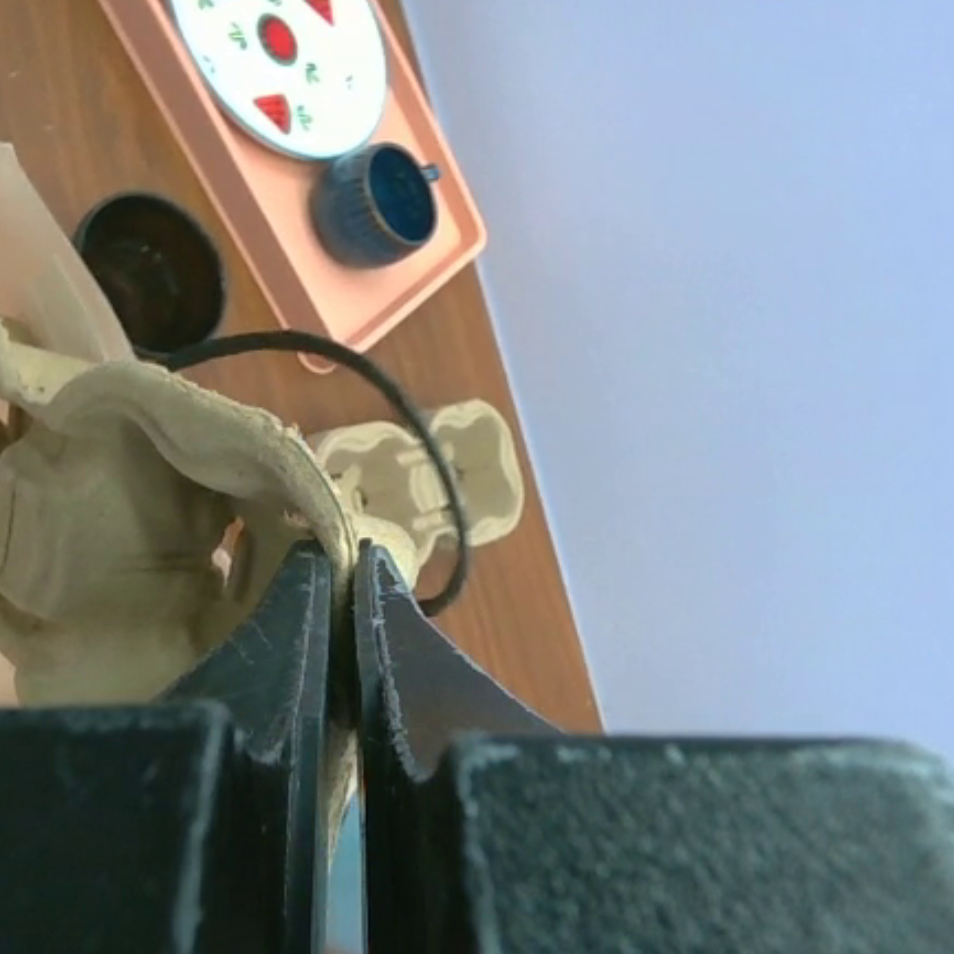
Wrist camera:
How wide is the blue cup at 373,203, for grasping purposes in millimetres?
94 mm.

